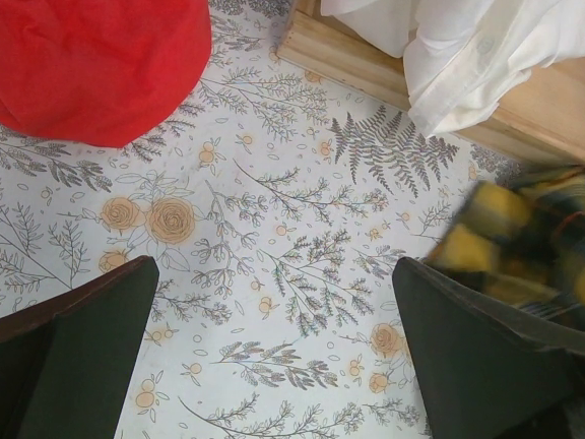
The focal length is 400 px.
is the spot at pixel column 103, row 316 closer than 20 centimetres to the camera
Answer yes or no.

yes

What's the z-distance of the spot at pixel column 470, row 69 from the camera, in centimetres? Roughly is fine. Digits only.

32

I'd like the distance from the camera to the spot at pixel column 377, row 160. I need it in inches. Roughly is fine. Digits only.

16

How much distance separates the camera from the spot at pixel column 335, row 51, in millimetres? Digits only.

370

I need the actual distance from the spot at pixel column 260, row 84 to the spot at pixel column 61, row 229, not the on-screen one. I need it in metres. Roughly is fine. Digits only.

0.22

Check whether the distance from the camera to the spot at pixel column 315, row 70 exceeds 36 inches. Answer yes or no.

no

